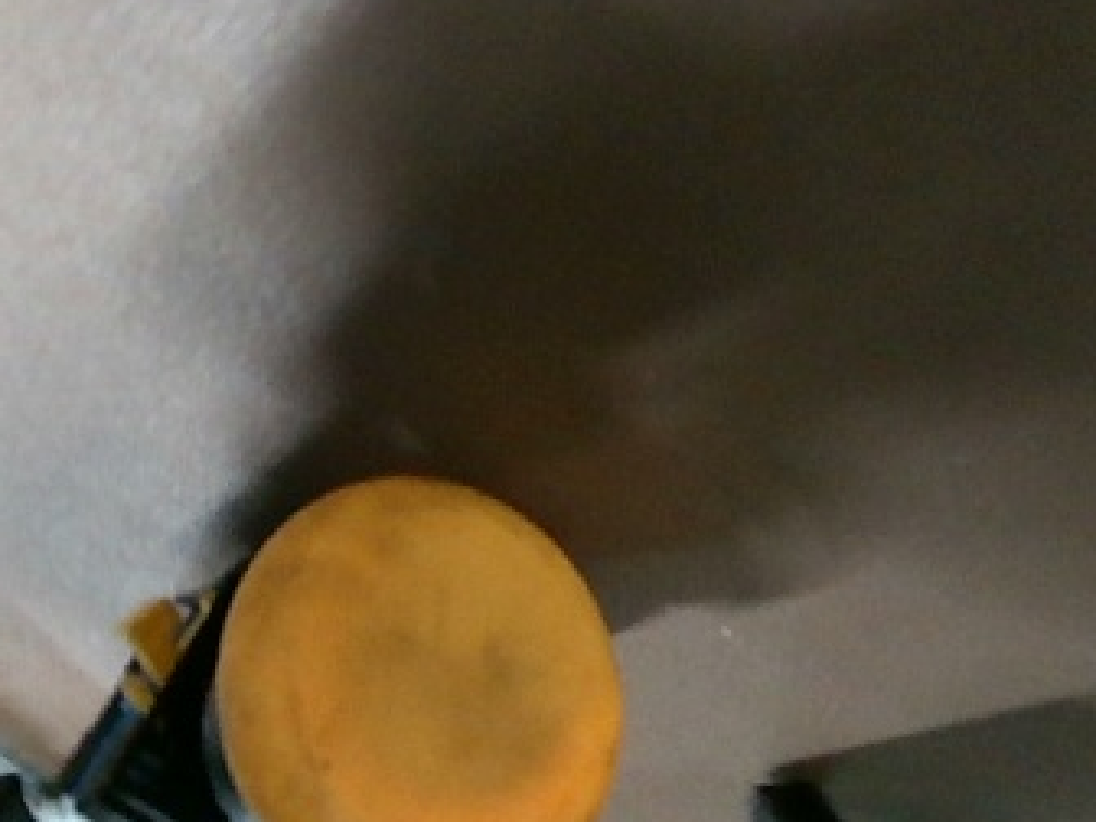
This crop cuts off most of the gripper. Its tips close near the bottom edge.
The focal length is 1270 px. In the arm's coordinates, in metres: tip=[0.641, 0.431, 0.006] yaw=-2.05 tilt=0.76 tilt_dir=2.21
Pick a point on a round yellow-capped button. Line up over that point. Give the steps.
Round yellow-capped button: pixel (415, 689)
Where the gripper would land: (394, 794)
Gap right in the picture ≈ 0.013 m
Gap up in the picture ≈ 0.061 m
Picture right, in the arm's axes = (cos(yaw), sin(yaw)) = (cos(-2.05), sin(-2.05)) = (-0.461, -0.887)
Picture up, in the arm's axes = (-sin(yaw), cos(yaw)) = (0.887, -0.461)
Move = gap right × picture right + gap up × picture up = 0.013 × (-0.461, -0.887) + 0.061 × (0.887, -0.461) = (0.048, -0.040) m
Goal = tip + move = (0.641, 0.431) + (0.048, -0.040) = (0.689, 0.391) m
Length of the move = √(0.048² + (-0.040)²) = 0.062 m
Already lined up (within 0.02 m)? 0.062 ≥ 0.02, so no
